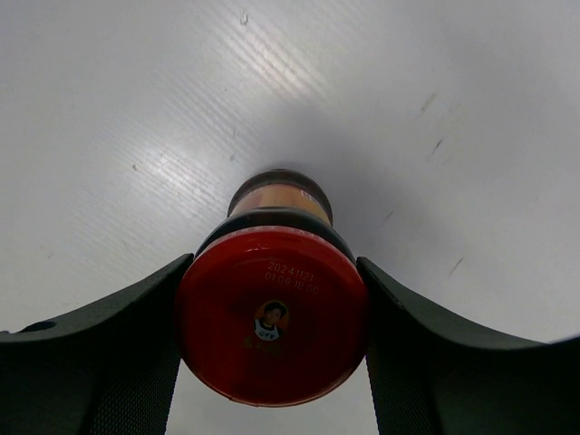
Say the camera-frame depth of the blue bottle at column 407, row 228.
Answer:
I can't find the blue bottle in this picture.
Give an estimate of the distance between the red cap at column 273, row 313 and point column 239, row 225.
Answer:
The distance of the red cap at column 273, row 313 from point column 239, row 225 is about 32 millimetres.
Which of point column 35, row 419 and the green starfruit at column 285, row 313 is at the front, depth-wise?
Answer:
This photo doesn't show any green starfruit.
